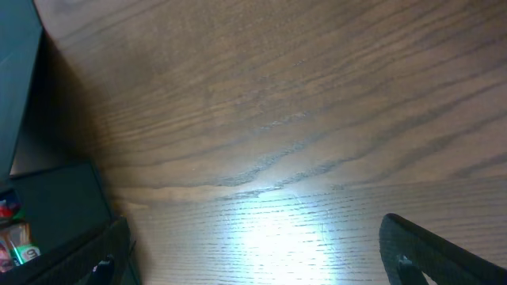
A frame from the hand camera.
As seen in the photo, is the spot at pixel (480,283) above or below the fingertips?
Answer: Below
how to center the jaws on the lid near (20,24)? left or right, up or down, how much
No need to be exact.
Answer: Left 11 inches, up 3 inches
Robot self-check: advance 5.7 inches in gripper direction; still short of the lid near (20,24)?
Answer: Yes
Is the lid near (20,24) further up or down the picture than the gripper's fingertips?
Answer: Up
